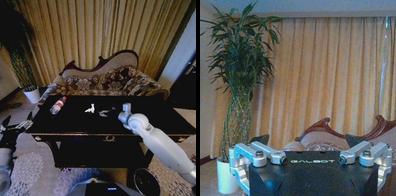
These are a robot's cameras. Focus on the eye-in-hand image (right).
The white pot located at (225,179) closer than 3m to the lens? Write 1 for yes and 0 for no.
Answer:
1
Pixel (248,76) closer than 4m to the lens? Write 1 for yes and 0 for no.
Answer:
1
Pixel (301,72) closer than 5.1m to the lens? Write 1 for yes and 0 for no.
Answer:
1
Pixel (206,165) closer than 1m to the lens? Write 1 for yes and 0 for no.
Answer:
0
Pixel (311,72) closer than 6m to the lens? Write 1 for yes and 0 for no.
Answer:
1
